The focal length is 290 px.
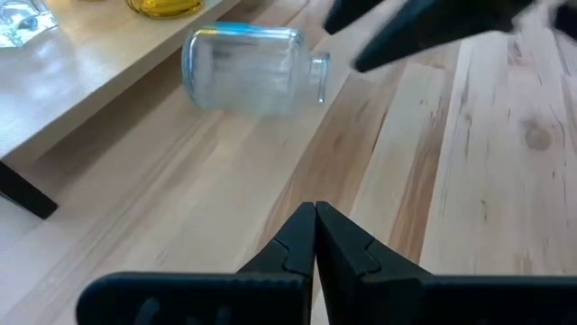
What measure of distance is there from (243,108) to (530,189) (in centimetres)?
20.6

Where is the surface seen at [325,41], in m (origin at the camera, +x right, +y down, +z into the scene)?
(0.035, -0.126, 0.295)

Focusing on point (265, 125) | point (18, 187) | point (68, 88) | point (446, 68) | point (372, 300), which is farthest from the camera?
point (446, 68)

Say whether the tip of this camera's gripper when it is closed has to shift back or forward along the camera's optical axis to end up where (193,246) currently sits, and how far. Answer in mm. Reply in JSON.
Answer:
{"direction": "forward", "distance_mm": 52}

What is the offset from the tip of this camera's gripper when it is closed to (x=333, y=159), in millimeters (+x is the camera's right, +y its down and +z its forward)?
(19, -23, 92)

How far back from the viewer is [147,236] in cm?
16.4

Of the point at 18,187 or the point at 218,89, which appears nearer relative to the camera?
the point at 18,187

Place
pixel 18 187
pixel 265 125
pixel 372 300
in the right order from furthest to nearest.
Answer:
1. pixel 265 125
2. pixel 18 187
3. pixel 372 300

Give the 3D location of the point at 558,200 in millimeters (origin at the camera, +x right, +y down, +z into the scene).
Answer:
(171, 22, 184)

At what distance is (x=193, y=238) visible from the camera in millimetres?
164

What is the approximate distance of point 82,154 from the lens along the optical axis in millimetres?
198

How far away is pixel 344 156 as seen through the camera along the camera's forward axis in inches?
8.00

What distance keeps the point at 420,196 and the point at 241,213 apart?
11.3 centimetres

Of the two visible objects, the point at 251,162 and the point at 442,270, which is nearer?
the point at 442,270

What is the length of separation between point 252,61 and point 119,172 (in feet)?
0.371

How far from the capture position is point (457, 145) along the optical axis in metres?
0.211

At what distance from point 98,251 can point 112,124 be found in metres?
0.102

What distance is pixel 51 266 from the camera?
0.152 m

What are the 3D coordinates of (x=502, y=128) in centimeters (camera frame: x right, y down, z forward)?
(16.4, -2.8, 22.3)

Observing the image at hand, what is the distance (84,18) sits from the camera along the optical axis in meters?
0.224

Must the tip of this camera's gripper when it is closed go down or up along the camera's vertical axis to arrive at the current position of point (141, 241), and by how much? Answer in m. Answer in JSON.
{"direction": "down", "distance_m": 0.023}

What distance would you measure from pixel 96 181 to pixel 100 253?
0.171ft

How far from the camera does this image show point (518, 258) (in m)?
0.160

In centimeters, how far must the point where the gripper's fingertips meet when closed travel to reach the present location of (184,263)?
8.7

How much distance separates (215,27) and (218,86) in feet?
0.121

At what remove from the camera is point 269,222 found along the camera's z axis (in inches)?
6.73

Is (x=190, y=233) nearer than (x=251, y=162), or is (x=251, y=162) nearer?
(x=190, y=233)
